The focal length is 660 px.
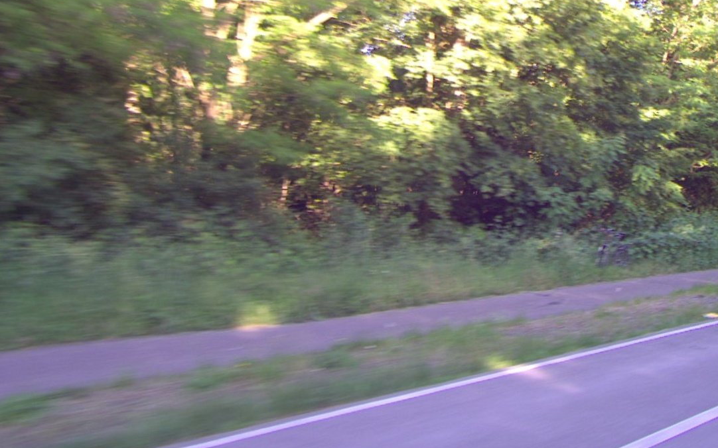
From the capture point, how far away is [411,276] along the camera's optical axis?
11.4 metres

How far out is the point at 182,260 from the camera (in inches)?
382

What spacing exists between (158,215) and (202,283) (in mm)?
2017

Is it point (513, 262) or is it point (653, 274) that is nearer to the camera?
point (513, 262)

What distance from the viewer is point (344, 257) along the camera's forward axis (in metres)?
11.0

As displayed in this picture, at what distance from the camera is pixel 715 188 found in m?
24.4

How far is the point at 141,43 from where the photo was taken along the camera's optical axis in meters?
10.3

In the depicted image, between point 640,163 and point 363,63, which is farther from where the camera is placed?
point 640,163

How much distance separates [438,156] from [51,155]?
25.7 ft

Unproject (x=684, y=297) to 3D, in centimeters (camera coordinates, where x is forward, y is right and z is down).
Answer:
(1142, 581, 126)

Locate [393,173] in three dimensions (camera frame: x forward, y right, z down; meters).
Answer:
(14.08, 0.75, -1.05)

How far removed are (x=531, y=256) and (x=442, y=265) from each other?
2.77 meters

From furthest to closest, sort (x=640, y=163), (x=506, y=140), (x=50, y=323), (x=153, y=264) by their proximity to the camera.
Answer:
(x=506, y=140)
(x=640, y=163)
(x=153, y=264)
(x=50, y=323)

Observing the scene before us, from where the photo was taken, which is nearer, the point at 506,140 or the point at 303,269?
the point at 303,269

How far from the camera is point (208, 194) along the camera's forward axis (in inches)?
515

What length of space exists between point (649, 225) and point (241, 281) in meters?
12.9

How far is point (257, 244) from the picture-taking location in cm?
1247

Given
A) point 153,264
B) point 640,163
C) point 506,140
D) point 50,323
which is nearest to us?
point 50,323

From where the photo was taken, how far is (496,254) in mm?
13956

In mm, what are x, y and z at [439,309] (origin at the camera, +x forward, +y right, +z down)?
(10176, 1261, 1266)

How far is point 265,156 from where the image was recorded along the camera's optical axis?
12455mm

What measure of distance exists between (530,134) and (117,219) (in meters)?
9.86

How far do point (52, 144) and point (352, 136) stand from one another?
679 centimetres
